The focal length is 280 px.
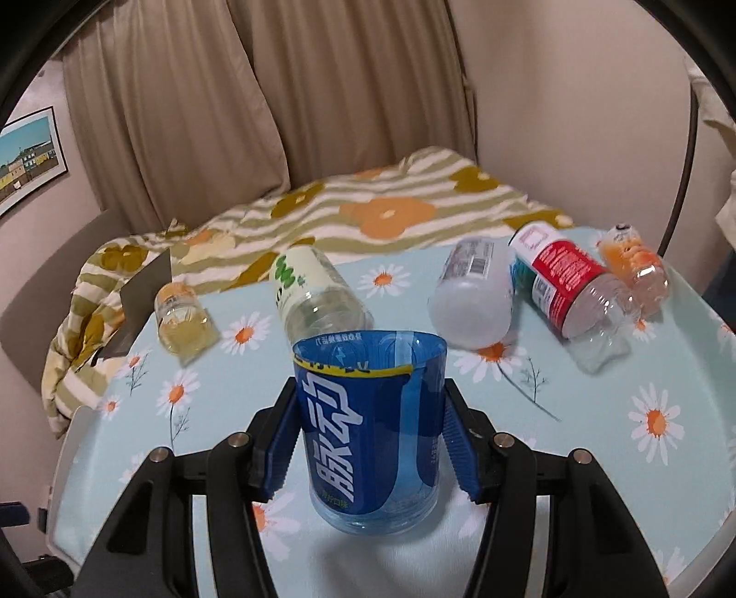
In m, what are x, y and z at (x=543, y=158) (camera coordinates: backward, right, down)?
(-0.744, 0.619, -0.548)

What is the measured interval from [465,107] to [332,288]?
140.9 cm

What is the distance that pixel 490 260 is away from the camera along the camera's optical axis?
184mm

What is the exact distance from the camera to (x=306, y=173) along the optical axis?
51.79 inches

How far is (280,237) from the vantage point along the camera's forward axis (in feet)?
2.868

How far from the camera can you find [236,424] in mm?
192

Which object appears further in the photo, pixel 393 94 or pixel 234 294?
pixel 393 94

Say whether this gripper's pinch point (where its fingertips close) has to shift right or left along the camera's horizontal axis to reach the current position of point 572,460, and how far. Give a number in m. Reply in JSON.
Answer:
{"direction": "right", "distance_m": 0.059}

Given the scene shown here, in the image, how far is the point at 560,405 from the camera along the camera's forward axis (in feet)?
0.493

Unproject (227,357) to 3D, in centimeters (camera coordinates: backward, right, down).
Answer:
(-24.9, -13.7, 4.3)

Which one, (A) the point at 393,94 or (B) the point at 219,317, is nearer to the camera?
(B) the point at 219,317

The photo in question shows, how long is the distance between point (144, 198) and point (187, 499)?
5.987 feet

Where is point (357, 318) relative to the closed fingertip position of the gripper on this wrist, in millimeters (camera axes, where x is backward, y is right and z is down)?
(-79, -9, -33)

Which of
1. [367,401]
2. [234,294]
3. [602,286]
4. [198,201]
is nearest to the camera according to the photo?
[367,401]

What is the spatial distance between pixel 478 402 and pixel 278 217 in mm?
1075

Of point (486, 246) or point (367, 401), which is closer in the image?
point (367, 401)

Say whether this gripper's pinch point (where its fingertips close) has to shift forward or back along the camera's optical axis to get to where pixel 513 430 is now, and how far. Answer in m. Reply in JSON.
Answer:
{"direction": "forward", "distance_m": 0.020}

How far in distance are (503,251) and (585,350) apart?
0.102m

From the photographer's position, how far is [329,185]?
104.6 centimetres

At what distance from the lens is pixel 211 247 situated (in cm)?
93.1

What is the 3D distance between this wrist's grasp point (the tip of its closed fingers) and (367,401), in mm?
47

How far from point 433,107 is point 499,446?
1583 mm

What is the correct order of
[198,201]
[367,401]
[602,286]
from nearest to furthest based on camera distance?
1. [367,401]
2. [602,286]
3. [198,201]

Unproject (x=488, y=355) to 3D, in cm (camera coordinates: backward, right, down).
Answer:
(-19.6, 8.9, 3.1)

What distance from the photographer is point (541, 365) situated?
178 millimetres

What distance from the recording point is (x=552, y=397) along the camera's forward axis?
0.157 m

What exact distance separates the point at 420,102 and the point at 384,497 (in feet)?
5.332
